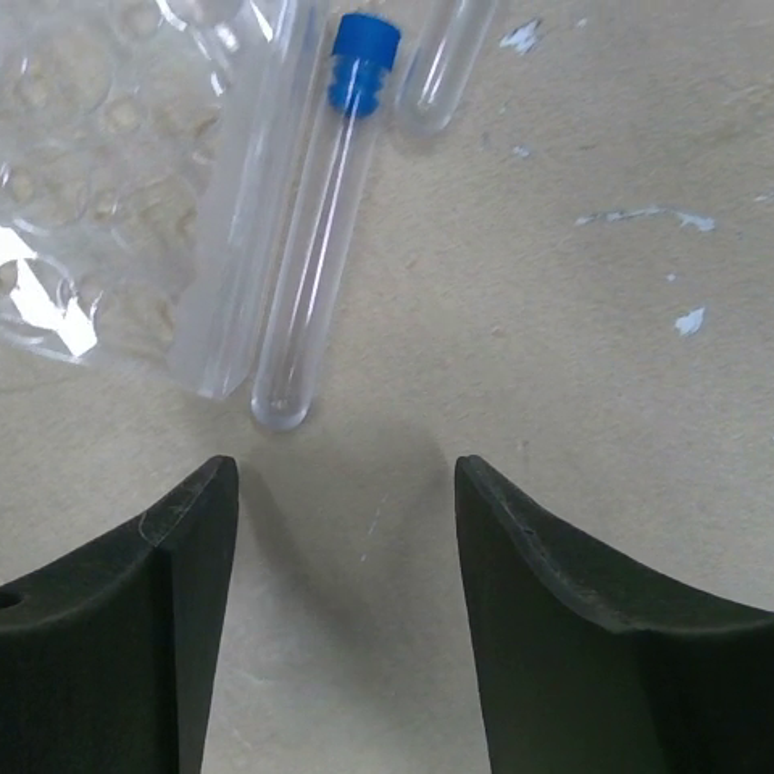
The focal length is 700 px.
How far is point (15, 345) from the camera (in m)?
0.155
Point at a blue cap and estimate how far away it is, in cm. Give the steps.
Location: (366, 36)
Edges: (338, 32), (397, 47)
Span in the image = √((397 − 338)² + (47 − 32)²) = 61 px
True span ≈ 1.2 cm
Distance = focal length × true span ÷ span in the image = 700 × 1.2 ÷ 61 = 13.8 cm
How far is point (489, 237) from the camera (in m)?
0.152
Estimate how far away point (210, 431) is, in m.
0.159
